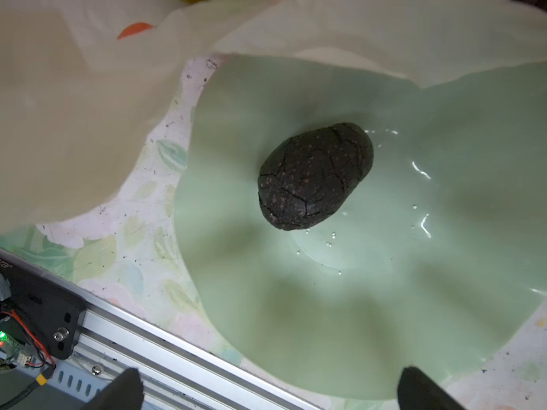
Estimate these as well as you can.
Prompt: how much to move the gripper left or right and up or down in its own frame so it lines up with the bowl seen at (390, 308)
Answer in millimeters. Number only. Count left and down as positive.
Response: [-96, 55]

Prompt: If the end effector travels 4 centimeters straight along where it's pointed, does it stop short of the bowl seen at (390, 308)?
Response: yep

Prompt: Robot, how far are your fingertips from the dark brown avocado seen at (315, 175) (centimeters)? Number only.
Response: 10.4

